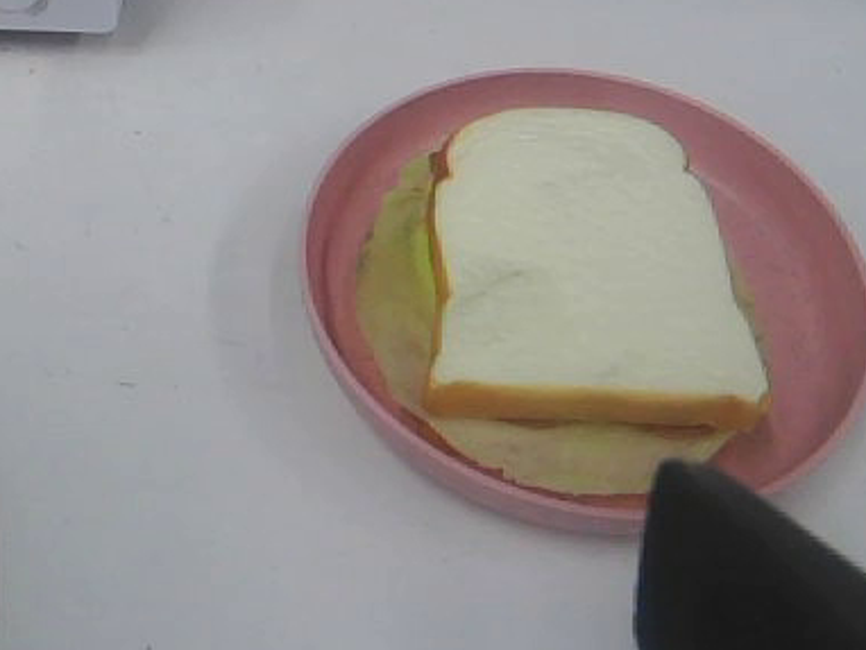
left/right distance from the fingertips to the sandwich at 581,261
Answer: right: 0.097 m
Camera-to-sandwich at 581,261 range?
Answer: 0.396 m
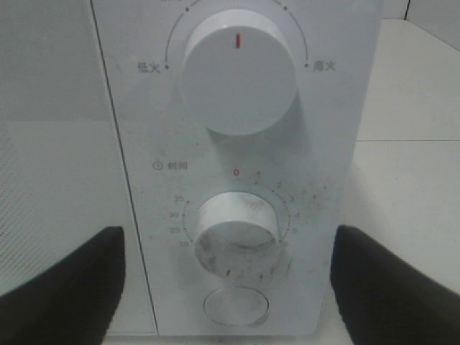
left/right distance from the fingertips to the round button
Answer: right: 0.005 m
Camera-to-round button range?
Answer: 0.202 m
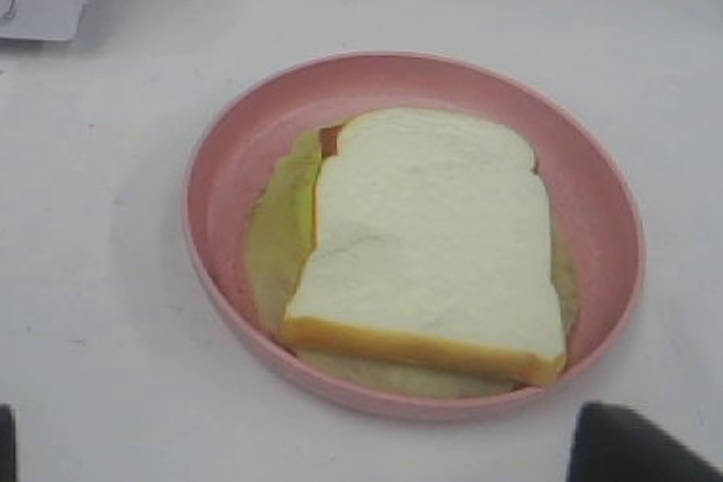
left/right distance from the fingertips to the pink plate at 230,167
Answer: left: 0.025 m
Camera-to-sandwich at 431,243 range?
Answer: 0.394 m
